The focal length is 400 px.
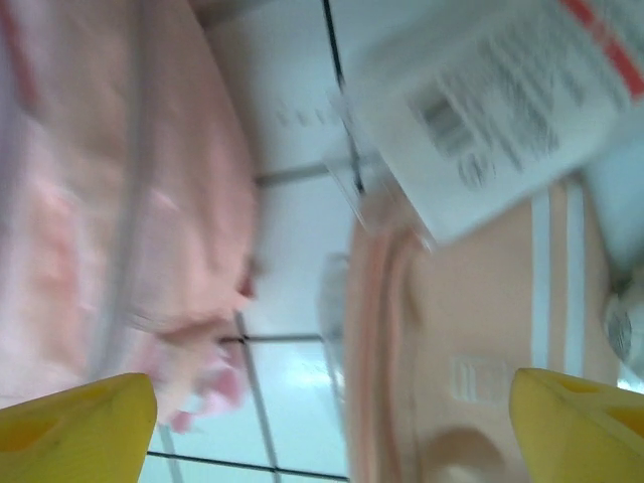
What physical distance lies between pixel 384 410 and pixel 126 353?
0.14 meters

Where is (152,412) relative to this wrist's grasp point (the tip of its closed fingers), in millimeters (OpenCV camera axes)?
(-42, 5, 0)

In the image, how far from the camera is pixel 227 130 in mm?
207

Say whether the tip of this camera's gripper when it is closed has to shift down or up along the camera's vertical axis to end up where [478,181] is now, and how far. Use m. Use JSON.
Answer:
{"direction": "up", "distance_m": 0.062}

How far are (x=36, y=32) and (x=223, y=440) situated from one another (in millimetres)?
274

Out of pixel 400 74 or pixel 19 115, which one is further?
pixel 400 74

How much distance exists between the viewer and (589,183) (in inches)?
6.99

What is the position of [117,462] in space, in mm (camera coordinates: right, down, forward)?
(-41, 43, 78)

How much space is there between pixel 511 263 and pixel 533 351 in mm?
48

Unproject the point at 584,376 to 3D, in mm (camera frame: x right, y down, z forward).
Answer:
(126, 63, 189)

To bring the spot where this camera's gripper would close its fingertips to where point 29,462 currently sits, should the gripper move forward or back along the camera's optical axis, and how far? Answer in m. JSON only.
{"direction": "back", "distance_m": 0.036}

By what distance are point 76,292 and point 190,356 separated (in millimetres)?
74

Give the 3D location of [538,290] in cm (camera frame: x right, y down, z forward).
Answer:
(10.6, 2.2, 19.3)

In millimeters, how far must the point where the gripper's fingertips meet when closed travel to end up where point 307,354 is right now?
165

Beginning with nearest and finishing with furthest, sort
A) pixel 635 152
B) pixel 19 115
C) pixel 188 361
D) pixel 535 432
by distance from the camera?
pixel 535 432 < pixel 19 115 < pixel 635 152 < pixel 188 361

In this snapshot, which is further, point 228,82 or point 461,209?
point 228,82

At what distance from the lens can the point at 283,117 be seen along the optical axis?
0.746 feet

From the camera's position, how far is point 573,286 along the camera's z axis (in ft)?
0.62

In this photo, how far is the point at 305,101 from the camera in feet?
0.72

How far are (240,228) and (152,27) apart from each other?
0.10 metres

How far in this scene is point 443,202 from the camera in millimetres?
175

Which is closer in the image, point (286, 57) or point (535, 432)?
point (535, 432)

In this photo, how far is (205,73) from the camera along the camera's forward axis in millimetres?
199

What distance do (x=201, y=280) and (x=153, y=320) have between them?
3.0 centimetres

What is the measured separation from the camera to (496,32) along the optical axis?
179 mm

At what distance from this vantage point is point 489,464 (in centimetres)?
20.8

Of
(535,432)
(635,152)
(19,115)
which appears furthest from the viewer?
(635,152)
